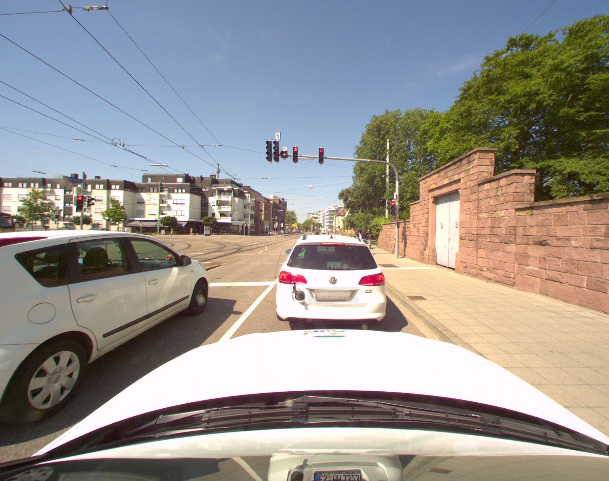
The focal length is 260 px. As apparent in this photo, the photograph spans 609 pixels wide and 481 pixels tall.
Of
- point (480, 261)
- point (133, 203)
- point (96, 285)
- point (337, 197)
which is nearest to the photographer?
point (96, 285)

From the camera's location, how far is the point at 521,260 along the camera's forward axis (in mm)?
5909

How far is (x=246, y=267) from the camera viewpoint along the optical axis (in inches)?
434

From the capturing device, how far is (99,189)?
64028 millimetres

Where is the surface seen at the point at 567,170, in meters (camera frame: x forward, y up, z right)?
(9.15, 2.58, 9.85)

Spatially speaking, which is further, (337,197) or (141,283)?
(337,197)

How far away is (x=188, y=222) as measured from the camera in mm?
67093

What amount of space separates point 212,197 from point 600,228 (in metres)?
75.3

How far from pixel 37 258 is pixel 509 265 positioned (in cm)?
826

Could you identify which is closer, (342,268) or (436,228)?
(342,268)

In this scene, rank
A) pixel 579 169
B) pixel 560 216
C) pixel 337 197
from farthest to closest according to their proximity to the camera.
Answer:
pixel 337 197
pixel 579 169
pixel 560 216

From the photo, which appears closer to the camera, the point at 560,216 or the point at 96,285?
the point at 96,285

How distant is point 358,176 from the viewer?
79.7 ft

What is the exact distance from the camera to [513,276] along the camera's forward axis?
20.1ft

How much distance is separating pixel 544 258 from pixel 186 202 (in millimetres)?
70897

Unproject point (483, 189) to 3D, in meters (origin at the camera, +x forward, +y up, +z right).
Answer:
(7.30, 1.47, 5.20)

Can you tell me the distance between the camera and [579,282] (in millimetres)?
4513

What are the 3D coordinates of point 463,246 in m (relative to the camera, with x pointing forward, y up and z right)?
(8.27, -0.20, 5.19)

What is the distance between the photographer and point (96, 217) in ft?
212

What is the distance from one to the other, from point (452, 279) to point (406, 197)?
14891 mm

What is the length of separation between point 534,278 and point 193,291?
7.02m

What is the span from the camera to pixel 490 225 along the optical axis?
23.0 feet

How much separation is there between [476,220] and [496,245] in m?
1.13
